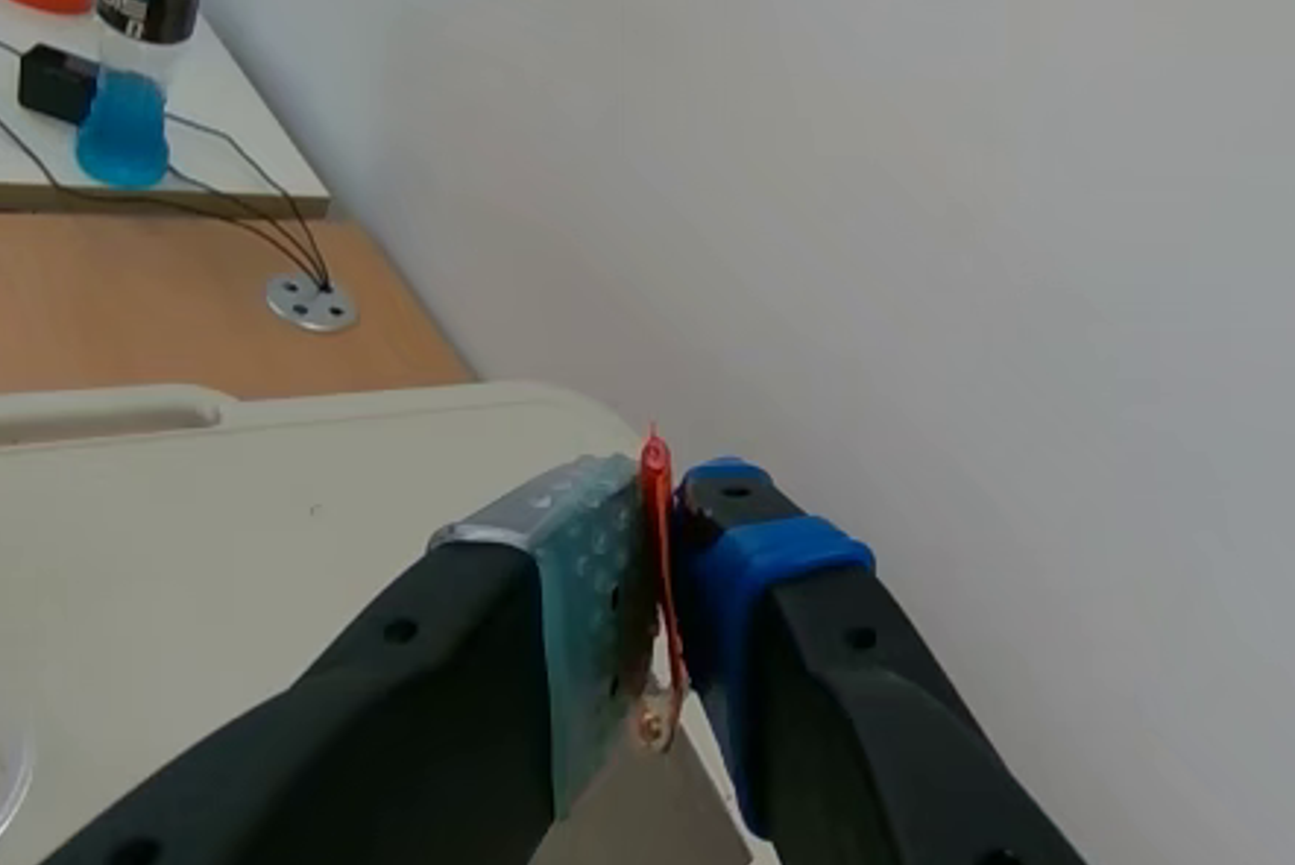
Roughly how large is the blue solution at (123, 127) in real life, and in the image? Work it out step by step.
Physical size ≈ 9.1 cm
Endpoints: (123, 71), (123, 186)
Apparent size = 186 - 71 = 115 px
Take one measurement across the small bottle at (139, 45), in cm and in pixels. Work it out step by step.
Physical size ≈ 6.1 cm
Endpoints: (100, 40), (181, 51)
Apparent size = √((181 - 100)² + (51 - 40)²) = 82 px
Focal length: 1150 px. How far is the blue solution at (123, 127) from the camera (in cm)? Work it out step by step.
Distance = focal length · physical size / apparent size = 1150 · 9.1 / 115 = 91.0 cm
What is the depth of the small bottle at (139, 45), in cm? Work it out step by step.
Distance = focal length · physical size / apparent size = 1150 · 6.1 / 82 = 85.5 cm
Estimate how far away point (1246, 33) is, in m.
0.526
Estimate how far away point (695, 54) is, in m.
0.758
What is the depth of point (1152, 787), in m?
0.616
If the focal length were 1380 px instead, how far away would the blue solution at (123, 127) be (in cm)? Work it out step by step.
Distance = focal length · physical size / apparent size = 1380 · 9.1 / 115 = 109.2 cm
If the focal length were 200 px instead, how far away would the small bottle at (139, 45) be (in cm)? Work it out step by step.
Distance = focal length · physical size / apparent size = 200 · 6.1 / 82 = 14.9 cm
